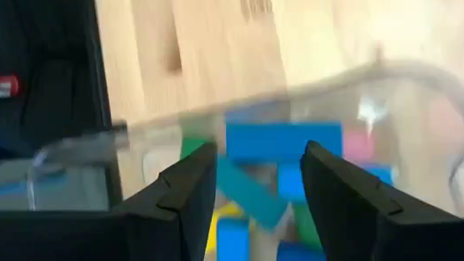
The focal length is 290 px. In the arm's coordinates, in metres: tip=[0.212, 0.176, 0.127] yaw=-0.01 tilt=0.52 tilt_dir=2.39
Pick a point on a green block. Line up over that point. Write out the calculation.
Green block: pixel (307, 233)
Spot straight below the gripper: (308, 125)
Error right in the picture ≈ 0.000 m
Error up in the picture ≈ -0.083 m
Picture right, in the arm's axes = (cos(yaw), sin(yaw)) = (cos(-0.01), sin(-0.01)) = (1.000, -0.010)
Picture up, in the arm's axes = (-sin(yaw), cos(yaw)) = (0.010, 1.000)
Move = error right * picture right + error up * picture up = 0.000 * (1.000, -0.010) + (-0.083) * (0.010, 1.000) = (-0.001, -0.083) m
Goal = tip + move = (0.212, 0.176) + (-0.001, -0.083) = (0.211, 0.093) m
Distance to move = sqrt((-0.001)^2 + (-0.083)^2) = 0.083 m
Lined up before moving (within 0.02 m)? 0.083 >= 0.02, so no
